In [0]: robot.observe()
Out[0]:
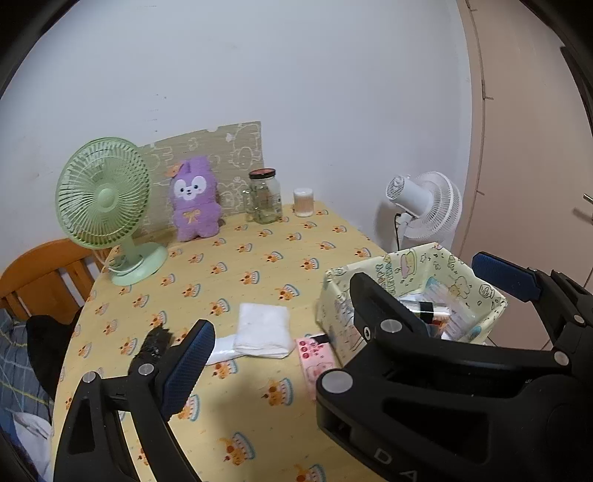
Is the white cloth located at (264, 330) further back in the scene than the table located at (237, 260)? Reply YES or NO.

NO

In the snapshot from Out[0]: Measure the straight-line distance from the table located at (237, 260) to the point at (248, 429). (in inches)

13.5 inches

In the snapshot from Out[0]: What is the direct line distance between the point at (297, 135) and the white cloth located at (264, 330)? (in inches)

23.0 inches

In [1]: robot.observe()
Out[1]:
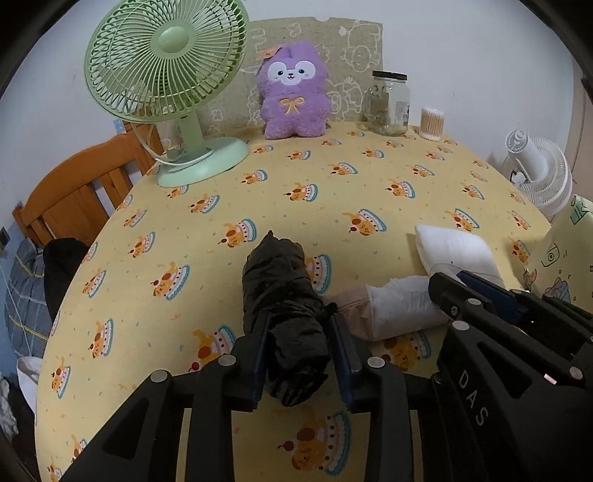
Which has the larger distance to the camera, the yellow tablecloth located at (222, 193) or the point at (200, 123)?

The point at (200, 123)

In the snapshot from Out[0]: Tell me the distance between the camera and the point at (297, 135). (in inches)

24.6 inches

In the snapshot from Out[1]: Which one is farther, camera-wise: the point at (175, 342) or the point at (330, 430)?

The point at (175, 342)

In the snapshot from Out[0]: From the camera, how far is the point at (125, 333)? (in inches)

11.8 inches

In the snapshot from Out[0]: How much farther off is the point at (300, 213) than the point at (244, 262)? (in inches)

7.0 inches

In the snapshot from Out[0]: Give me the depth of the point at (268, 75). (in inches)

19.4 inches

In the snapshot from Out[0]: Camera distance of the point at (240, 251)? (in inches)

19.8 inches

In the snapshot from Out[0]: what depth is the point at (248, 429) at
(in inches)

7.6 inches

